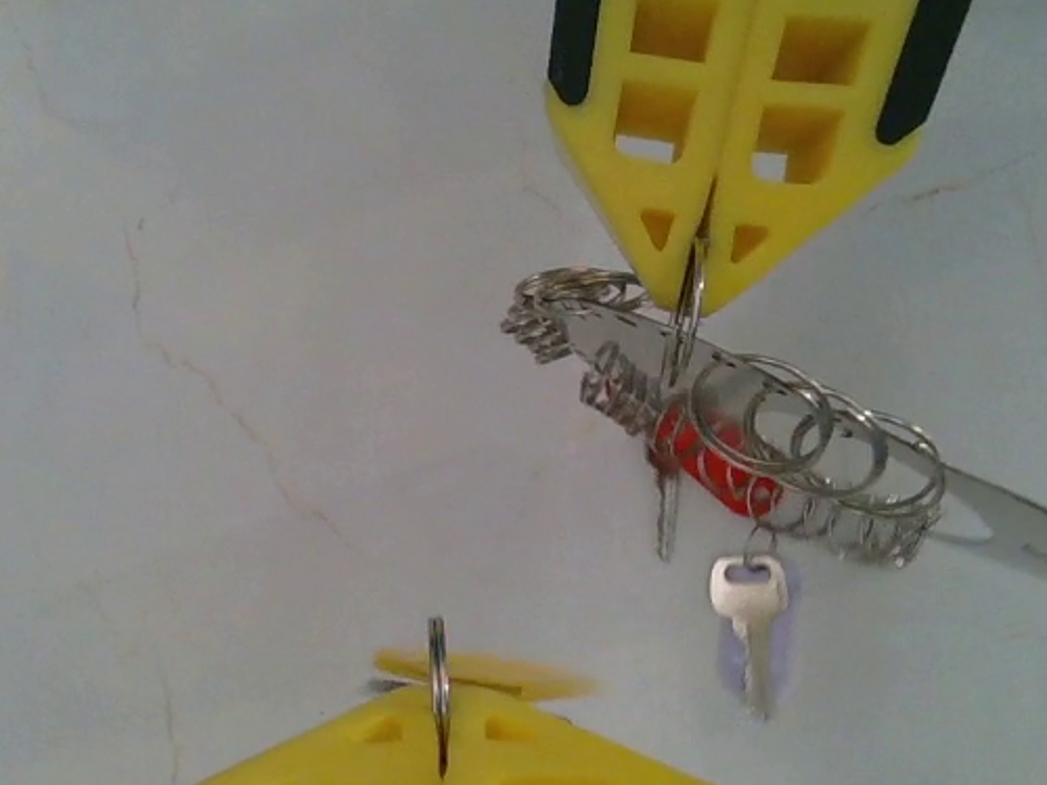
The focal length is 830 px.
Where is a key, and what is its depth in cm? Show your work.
Position in the image: (748, 589)
Edges: (748, 557), (748, 704)
Size in the image = 704 − 557 = 147 px
Real size ≈ 4.8 cm
Distance from the camera = focal length × real size ÷ size in the image = 830 × 4.8 ÷ 147 = 27.1 cm
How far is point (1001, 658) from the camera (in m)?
0.25
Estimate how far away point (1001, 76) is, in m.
0.27
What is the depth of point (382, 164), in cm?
37.1
